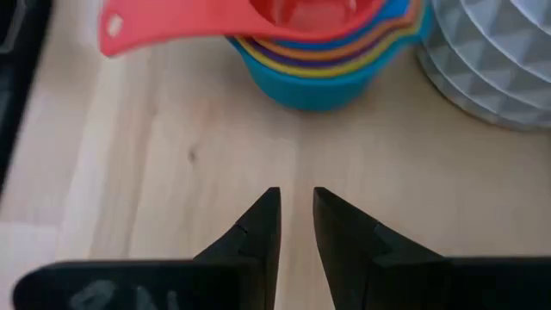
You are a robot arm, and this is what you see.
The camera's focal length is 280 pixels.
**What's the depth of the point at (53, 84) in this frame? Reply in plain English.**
Roughly 18.6 centimetres.

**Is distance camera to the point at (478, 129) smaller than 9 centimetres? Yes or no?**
no

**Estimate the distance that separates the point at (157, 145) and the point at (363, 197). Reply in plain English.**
Just about 12.6 centimetres.

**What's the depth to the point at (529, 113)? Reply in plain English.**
The point at (529, 113) sits about 13.1 centimetres away.

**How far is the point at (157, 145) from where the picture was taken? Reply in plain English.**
I'd say 17.1 centimetres.

